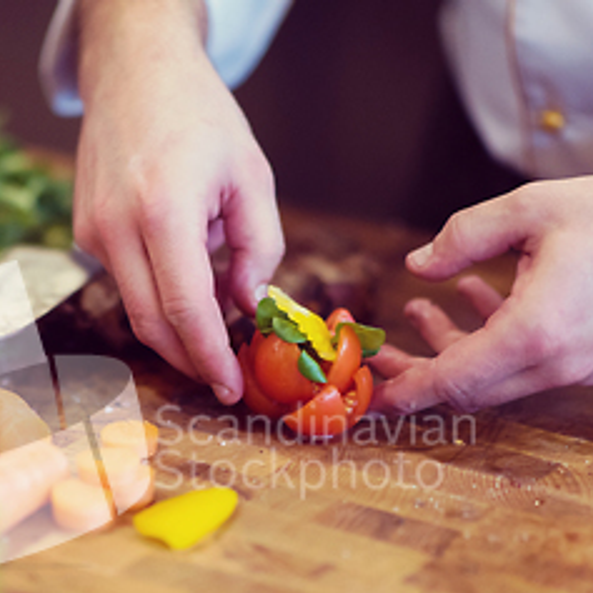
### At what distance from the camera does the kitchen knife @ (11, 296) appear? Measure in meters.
0.864m

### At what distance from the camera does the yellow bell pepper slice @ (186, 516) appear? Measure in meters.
0.689m

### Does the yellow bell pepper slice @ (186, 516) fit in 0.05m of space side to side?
Yep

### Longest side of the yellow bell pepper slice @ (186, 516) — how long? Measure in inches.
1.9in

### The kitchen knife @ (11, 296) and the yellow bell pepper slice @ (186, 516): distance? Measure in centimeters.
23.6cm

